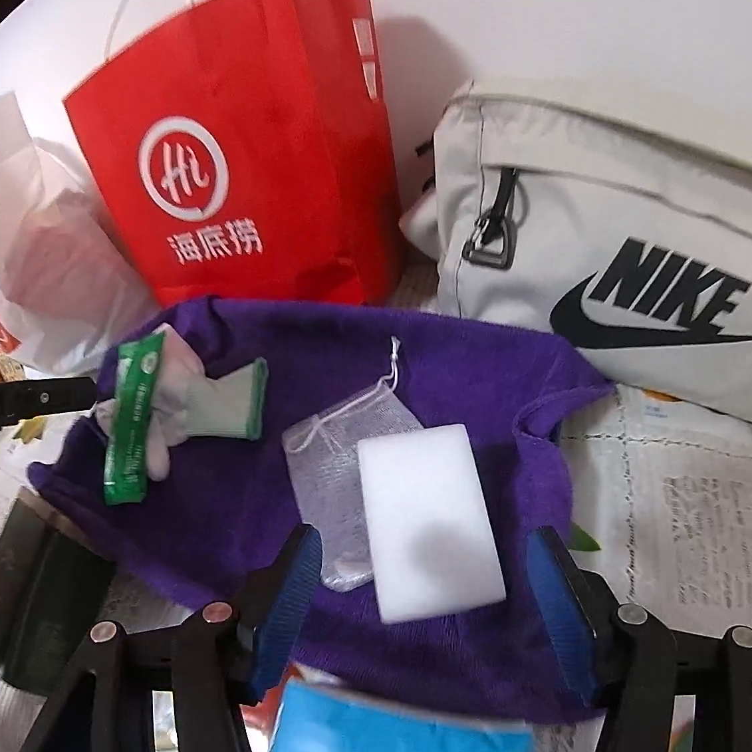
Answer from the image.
> From where this photo was taken, how far away is the Nike pouch, in centimetres?
about 18.4 centimetres
> Determine the distance from the Nike pouch near (624, 223) to the white sponge block near (433, 546). (Unit: centimetres)
about 19.3 centimetres
> Looking at the picture, what's the actual width of the white sponge block, in centimetres?
about 4.9 centimetres
> Please report the distance between the lens and the red bag. (Unit: centimetres)
about 18.6 centimetres
> Quick one: depth of the white sponge block, in centimetres?
about 15.7 centimetres
